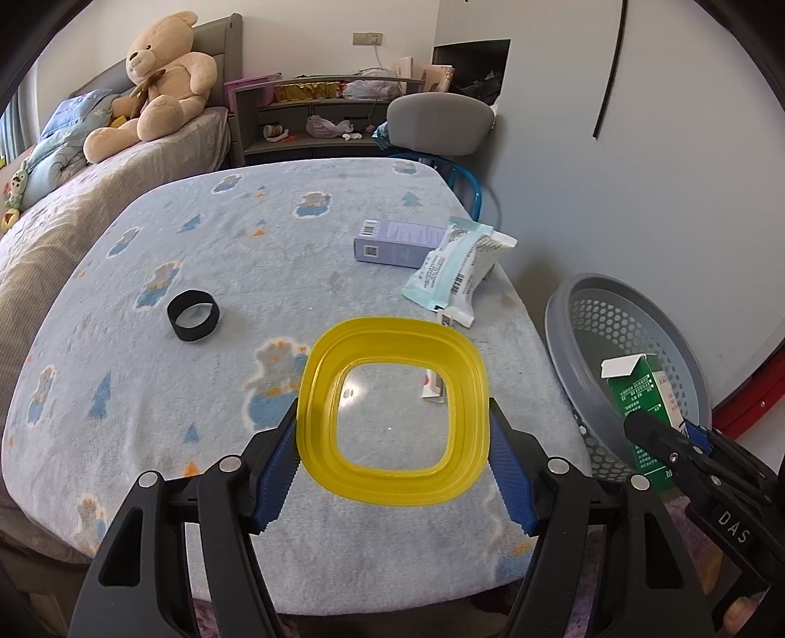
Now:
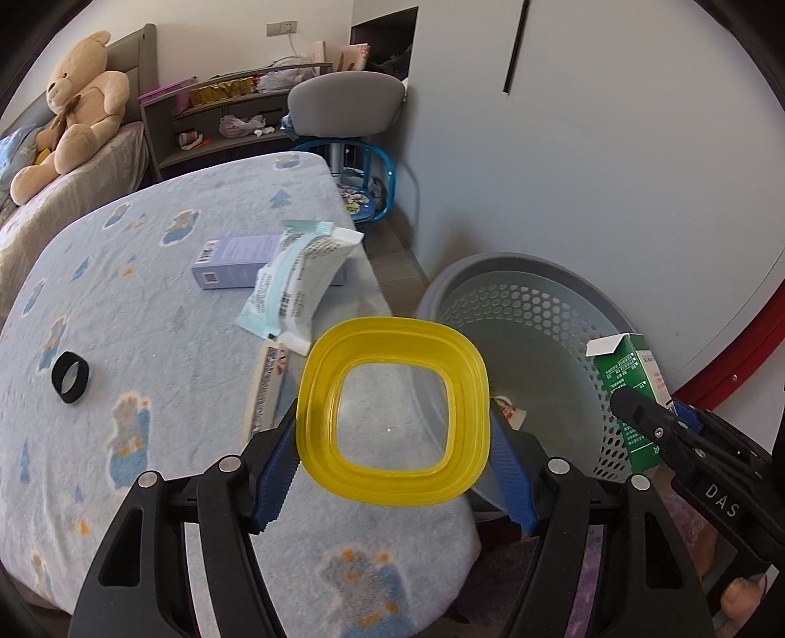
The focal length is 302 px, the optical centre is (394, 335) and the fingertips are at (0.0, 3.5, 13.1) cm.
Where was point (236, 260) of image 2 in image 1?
[402, 240]
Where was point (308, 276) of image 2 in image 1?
[477, 264]
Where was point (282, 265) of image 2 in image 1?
[456, 251]
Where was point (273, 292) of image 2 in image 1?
[446, 272]
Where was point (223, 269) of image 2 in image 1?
[388, 246]
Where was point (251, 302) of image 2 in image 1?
[419, 277]
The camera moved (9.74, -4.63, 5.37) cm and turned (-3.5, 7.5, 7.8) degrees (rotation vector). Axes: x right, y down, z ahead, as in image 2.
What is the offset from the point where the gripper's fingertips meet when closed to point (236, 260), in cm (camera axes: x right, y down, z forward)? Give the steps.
Same point in image 1: (402, 240)
Lens distortion: too large to triangulate
Depth ≈ 24.1 cm
Right of the camera ≈ -14.3 cm
Down from the camera ≈ -6.8 cm
Offset = (right, down, depth) − fingertips = (-14.3, -6.8, 24.1) − (0.0, 3.5, 13.1) = (-14.3, -10.3, 11.0) cm
Between the fingers? no
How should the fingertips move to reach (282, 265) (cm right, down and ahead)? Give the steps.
Same point in image 1: (456, 251)
Lens distortion: too large to triangulate
Depth ≈ 22.0 cm
Right of the camera ≈ -8.7 cm
Down from the camera ≈ -5.5 cm
Offset = (right, down, depth) − fingertips = (-8.7, -5.5, 22.0) − (0.0, 3.5, 13.1) = (-8.7, -9.0, 8.9) cm
Between the fingers? no
